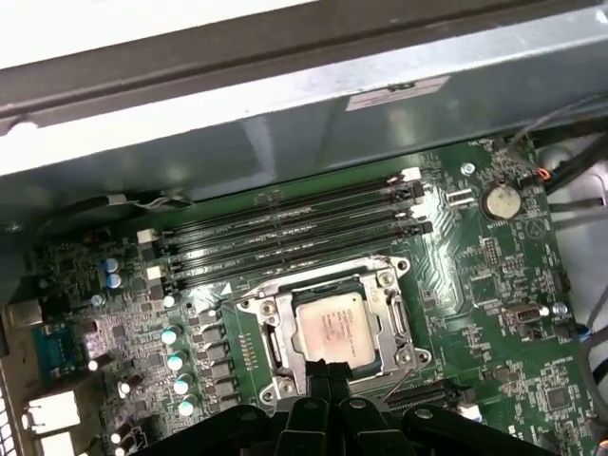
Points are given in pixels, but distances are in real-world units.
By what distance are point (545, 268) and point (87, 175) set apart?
24.4 cm

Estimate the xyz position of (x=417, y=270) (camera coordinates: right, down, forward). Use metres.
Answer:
(0.067, 0.022, 0.221)

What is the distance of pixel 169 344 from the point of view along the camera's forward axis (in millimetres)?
216

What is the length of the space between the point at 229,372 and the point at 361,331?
0.078 m

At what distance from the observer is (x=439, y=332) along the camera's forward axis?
221mm

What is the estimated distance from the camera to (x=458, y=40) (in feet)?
0.238

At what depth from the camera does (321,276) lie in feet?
0.713

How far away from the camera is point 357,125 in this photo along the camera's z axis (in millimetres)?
141

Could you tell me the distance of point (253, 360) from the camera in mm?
217

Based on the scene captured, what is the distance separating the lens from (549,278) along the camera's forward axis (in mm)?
224

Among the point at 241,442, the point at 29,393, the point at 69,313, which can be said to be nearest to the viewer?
the point at 241,442

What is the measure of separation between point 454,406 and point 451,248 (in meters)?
0.090

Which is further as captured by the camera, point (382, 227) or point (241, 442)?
point (382, 227)

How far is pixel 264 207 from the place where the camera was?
21.7 cm

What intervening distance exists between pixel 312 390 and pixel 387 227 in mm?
118

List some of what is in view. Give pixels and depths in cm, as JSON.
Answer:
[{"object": "case wall", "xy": [285, 133], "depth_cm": 12.6}]

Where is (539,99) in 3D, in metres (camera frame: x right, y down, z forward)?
(0.105, -0.060, 0.166)
